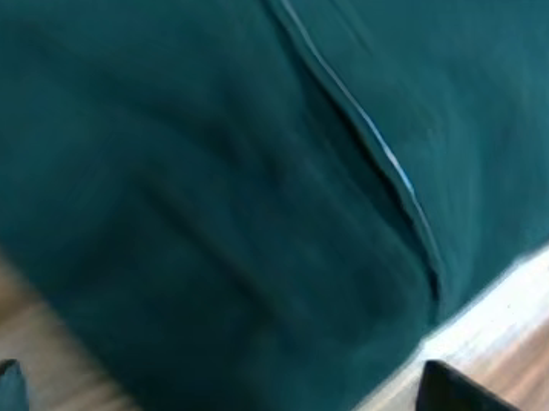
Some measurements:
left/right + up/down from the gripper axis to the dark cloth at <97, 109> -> 33 millimetres to the left, 38 millimetres up
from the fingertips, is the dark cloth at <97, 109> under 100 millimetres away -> Yes
